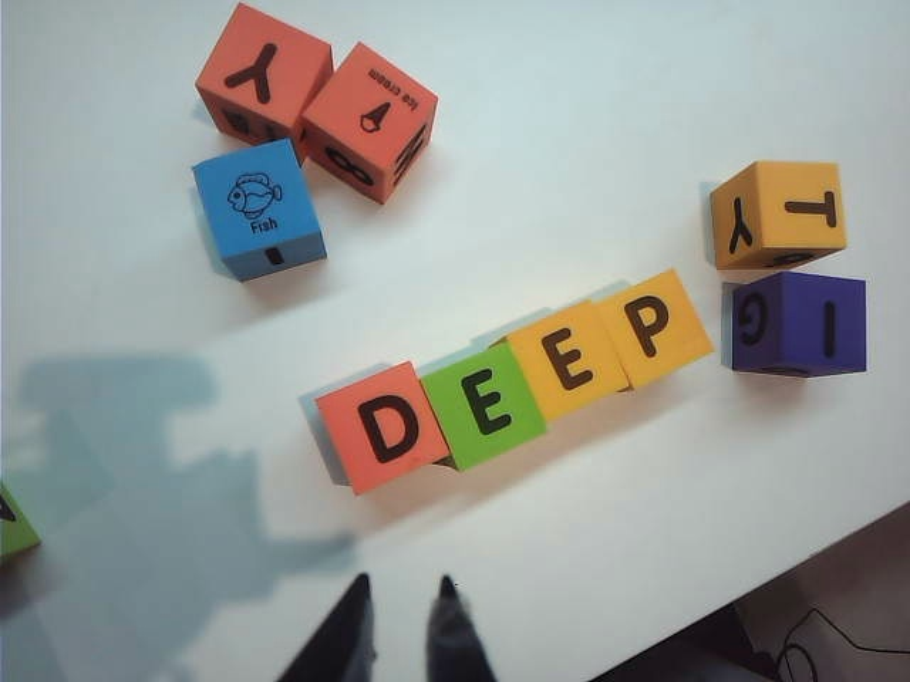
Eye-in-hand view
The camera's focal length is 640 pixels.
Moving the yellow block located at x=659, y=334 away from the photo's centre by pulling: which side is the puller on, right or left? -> right
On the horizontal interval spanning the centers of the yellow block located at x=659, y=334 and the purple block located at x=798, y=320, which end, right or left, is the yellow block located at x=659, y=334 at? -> left
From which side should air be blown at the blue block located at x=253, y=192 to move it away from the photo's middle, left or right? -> right
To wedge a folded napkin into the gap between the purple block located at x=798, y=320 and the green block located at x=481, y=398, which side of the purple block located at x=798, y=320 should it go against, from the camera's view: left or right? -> left
